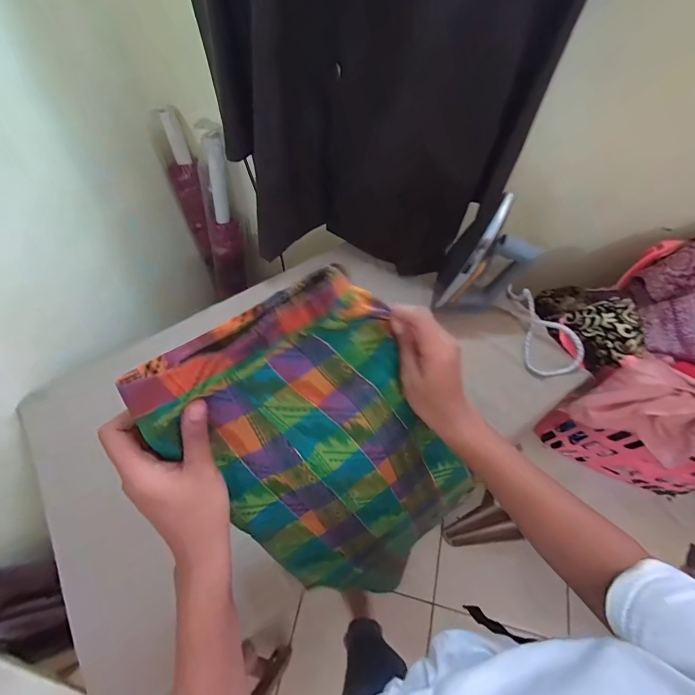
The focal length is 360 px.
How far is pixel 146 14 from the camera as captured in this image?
2.057 ft

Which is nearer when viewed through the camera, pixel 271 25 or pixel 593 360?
pixel 271 25

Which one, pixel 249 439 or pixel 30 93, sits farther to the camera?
pixel 30 93

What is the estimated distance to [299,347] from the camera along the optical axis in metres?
0.290

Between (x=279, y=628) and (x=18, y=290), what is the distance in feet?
3.672

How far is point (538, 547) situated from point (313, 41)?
615mm

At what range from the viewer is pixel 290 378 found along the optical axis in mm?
301

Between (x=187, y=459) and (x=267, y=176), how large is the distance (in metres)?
0.438

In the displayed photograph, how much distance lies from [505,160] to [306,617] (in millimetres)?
1297

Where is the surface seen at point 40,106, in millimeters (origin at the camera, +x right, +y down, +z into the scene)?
(-434, -341, 514)

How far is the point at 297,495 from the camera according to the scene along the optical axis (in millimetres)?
339

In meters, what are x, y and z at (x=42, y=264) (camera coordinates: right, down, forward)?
(-0.482, -0.131, 0.576)

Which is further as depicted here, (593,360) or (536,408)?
(593,360)

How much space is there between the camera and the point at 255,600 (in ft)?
3.600

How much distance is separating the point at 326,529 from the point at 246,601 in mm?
932

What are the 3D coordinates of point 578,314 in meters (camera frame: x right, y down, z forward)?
(0.385, -0.055, 0.608)

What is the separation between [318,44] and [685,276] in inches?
27.03

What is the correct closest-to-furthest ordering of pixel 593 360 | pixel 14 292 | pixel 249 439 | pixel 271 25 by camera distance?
pixel 249 439 → pixel 271 25 → pixel 14 292 → pixel 593 360

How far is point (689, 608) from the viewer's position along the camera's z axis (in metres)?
0.253

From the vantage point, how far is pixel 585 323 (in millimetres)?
596

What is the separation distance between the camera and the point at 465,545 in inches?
46.80

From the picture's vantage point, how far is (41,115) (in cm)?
51.9

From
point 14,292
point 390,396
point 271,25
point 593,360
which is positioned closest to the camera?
point 390,396
